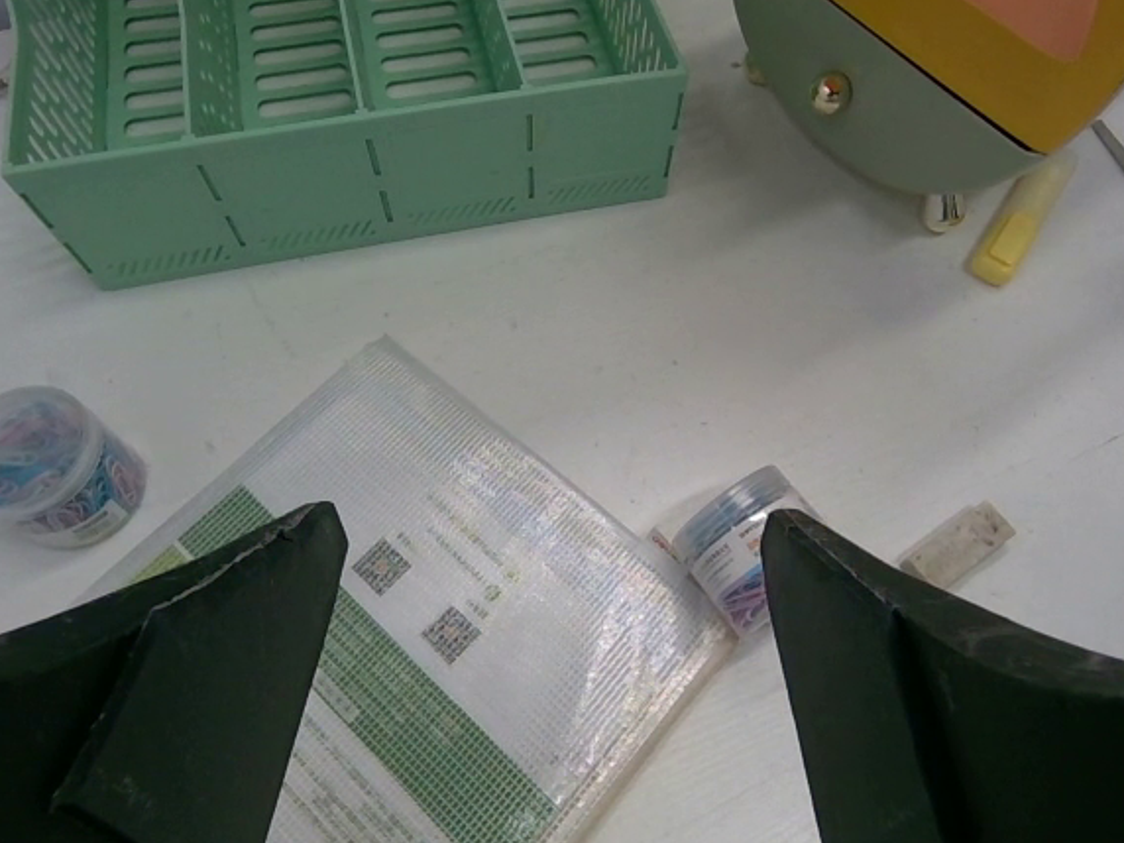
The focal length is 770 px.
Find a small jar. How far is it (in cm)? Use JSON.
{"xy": [48, 468], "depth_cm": 32.6}
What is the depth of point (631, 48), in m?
0.46
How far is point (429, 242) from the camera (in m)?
0.44
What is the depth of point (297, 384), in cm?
40.1
